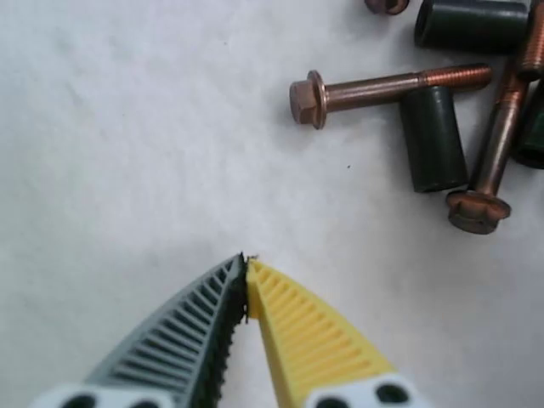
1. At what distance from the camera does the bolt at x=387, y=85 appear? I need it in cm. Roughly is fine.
Around 15 cm.
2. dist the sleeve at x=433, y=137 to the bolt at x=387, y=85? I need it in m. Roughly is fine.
Around 0.03 m.
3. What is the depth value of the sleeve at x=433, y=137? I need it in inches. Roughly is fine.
Around 6 in.
